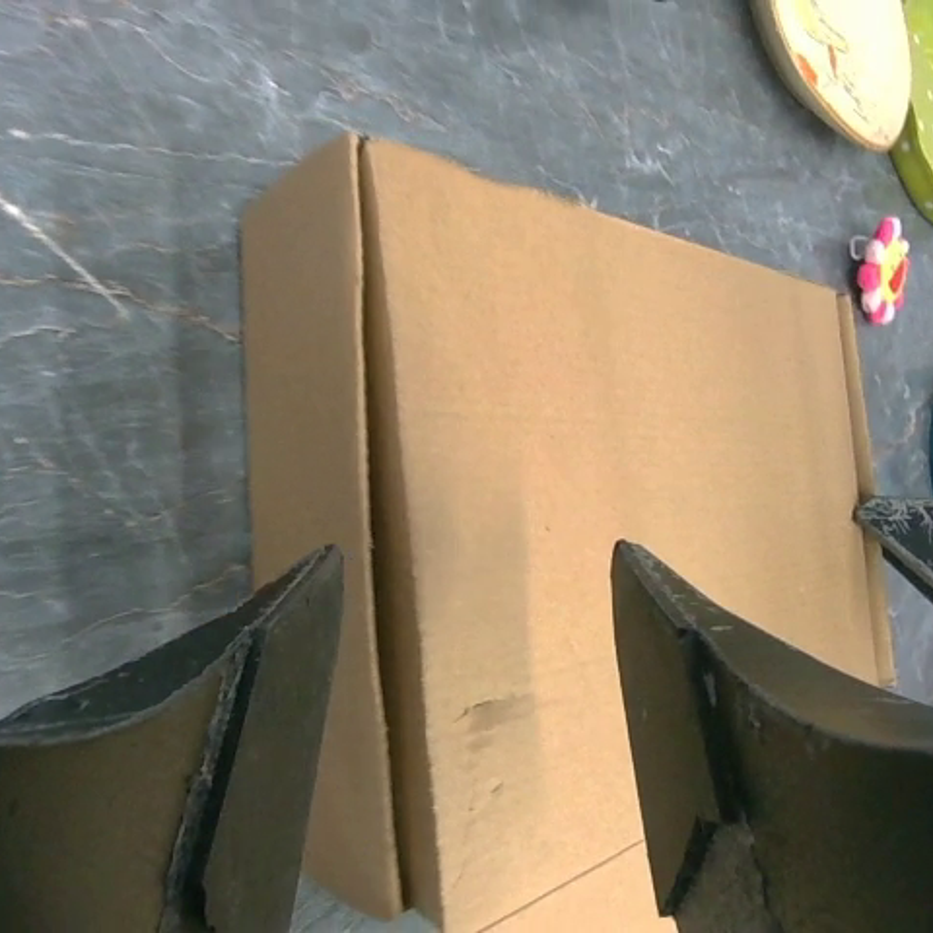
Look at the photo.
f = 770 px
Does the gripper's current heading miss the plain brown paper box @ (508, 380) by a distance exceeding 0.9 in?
no
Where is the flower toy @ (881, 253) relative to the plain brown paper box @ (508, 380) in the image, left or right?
right
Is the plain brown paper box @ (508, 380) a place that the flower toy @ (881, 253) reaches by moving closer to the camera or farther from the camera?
closer
